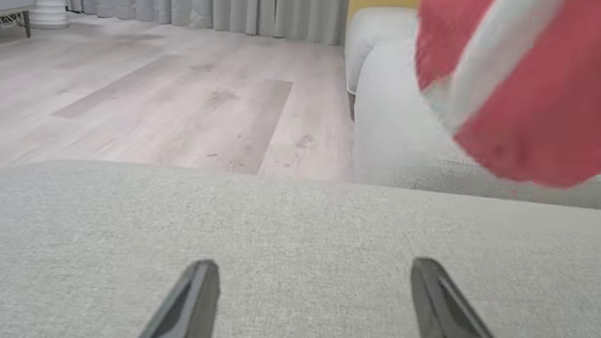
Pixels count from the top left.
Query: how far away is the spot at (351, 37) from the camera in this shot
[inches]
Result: I'd say 95.0 in.
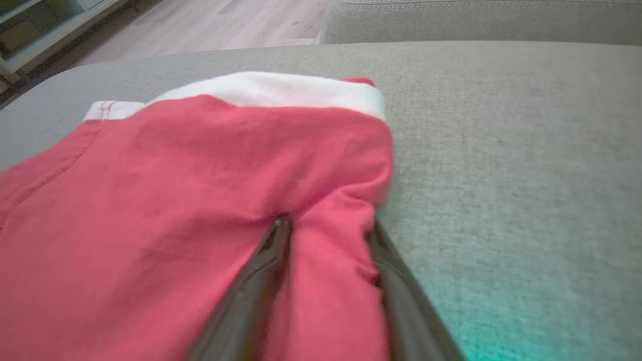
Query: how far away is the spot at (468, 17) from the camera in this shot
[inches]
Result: I'd say 11.8 in.
